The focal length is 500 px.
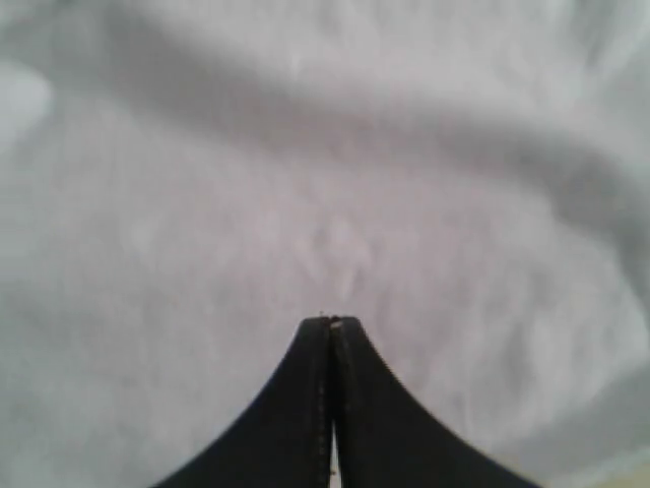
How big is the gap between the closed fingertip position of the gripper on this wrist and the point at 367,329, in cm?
8.2

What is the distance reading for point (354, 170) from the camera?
21.8 cm

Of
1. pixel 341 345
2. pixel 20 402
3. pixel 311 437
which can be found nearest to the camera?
pixel 311 437

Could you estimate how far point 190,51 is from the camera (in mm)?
225

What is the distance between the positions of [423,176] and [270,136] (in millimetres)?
69

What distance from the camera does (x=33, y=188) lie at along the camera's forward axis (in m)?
0.20

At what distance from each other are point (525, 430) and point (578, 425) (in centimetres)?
2.2

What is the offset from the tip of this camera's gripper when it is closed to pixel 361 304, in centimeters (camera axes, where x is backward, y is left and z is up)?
(-8.3, -1.4, -0.2)

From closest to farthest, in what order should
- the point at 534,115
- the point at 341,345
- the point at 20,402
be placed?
the point at 341,345, the point at 20,402, the point at 534,115

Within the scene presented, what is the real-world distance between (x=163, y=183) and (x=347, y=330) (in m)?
0.13

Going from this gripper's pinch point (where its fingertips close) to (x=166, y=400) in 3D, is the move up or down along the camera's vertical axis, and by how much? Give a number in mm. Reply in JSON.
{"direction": "down", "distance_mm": 33}

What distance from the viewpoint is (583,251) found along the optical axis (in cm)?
21.8

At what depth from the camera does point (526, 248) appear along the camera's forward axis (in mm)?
216

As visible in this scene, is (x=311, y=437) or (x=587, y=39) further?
(x=587, y=39)

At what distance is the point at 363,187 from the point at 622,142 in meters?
0.13

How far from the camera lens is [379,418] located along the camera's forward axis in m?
0.07

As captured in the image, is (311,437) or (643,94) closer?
(311,437)

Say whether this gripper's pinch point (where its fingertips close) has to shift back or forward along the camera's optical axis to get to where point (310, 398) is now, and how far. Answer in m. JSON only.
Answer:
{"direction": "back", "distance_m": 0.038}

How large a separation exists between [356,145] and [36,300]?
0.466 ft

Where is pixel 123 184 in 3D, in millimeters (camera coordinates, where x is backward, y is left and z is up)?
(-206, 82, 15)

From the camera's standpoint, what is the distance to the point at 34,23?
22.0cm

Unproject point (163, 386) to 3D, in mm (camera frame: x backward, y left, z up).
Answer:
(-186, 59, -61)

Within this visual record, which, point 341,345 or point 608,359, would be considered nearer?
point 341,345

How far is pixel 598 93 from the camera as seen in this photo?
24.2cm

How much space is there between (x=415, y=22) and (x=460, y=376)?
16.2 cm

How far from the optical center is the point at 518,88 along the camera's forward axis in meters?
0.24

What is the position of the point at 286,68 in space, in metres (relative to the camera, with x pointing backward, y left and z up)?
(-0.228, 0.016, 0.069)
